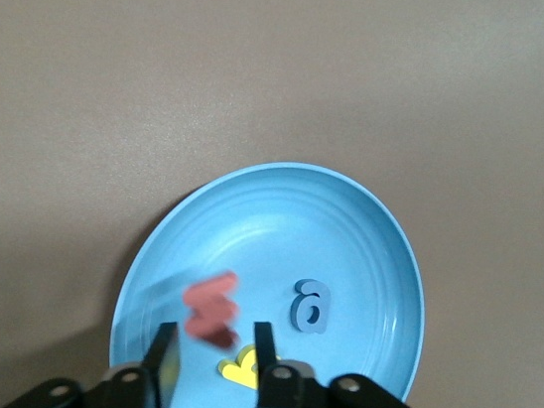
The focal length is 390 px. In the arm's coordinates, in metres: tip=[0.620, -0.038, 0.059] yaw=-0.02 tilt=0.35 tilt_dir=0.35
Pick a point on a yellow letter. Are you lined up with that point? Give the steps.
Yellow letter: pixel (242, 369)
Where the gripper would land: (189, 308)
Offset right in the image ≈ 0.031 m
Offset up in the image ≈ -0.038 m
Image right, in the arm's axes = (cos(yaw), sin(yaw)) = (cos(-0.02), sin(-0.02)) = (1.000, -0.020)
Image up, in the arm's axes = (-sin(yaw), cos(yaw)) = (0.020, 1.000)
Move = offset right * image right + offset up * image up = 0.031 * (1.000, -0.020) + (-0.038) * (0.020, 1.000) = (0.030, -0.039) m
Goal = tip + move = (0.620, -0.038) + (0.030, -0.039) = (0.650, -0.077) m
Length of the move = sqrt(0.030^2 + (-0.039)^2) = 0.049 m
Lined up (within 0.02 m)? 0.049 >= 0.02, so no
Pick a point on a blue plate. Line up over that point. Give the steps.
Blue plate: pixel (320, 219)
Where the gripper would land: (189, 308)
Offset right in the image ≈ 0.085 m
Offset up in the image ≈ 0.048 m
Image right, in the arm's axes = (cos(yaw), sin(yaw)) = (cos(-0.02), sin(-0.02)) = (1.000, -0.020)
Image up, in the arm's axes = (-sin(yaw), cos(yaw)) = (0.020, 1.000)
Move = offset right * image right + offset up * image up = 0.085 * (1.000, -0.020) + 0.048 * (0.020, 1.000) = (0.086, 0.046) m
Goal = tip + move = (0.620, -0.038) + (0.086, 0.046) = (0.706, 0.008) m
Length of the move = sqrt(0.086^2 + 0.046^2) = 0.098 m
Lined up to begin with (within 0.02 m)? 0.098 >= 0.02, so no
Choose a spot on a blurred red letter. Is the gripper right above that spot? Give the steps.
Blurred red letter: pixel (212, 309)
Where the gripper would land: (189, 308)
Offset right in the image ≈ 0.014 m
Offset up in the image ≈ -0.002 m
Image right, in the arm's axes = (cos(yaw), sin(yaw)) = (cos(-0.02), sin(-0.02)) = (1.000, -0.020)
Image up, in the arm's axes = (-sin(yaw), cos(yaw)) = (0.020, 1.000)
Move = offset right * image right + offset up * image up = 0.014 * (1.000, -0.020) + (-0.002) * (0.020, 1.000) = (0.014, -0.002) m
Goal = tip + move = (0.620, -0.038) + (0.014, -0.002) = (0.634, -0.040) m
Length of the move = sqrt(0.014^2 + (-0.002)^2) = 0.014 m
Lined up (within 0.02 m)? 0.014 < 0.02, so yes
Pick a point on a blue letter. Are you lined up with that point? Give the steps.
Blue letter: pixel (309, 307)
Where the gripper would land: (189, 308)
Offset right in the image ≈ 0.077 m
Offset up in the image ≈ -0.007 m
Image right, in the arm's axes = (cos(yaw), sin(yaw)) = (cos(-0.02), sin(-0.02)) = (1.000, -0.020)
Image up, in the arm's axes = (-sin(yaw), cos(yaw)) = (0.020, 1.000)
Move = offset right * image right + offset up * image up = 0.077 * (1.000, -0.020) + (-0.007) * (0.020, 1.000) = (0.077, -0.009) m
Goal = tip + move = (0.620, -0.038) + (0.077, -0.009) = (0.697, -0.047) m
Length of the move = sqrt(0.077^2 + (-0.009)^2) = 0.078 m
Lined up (within 0.02 m)? 0.078 >= 0.02, so no
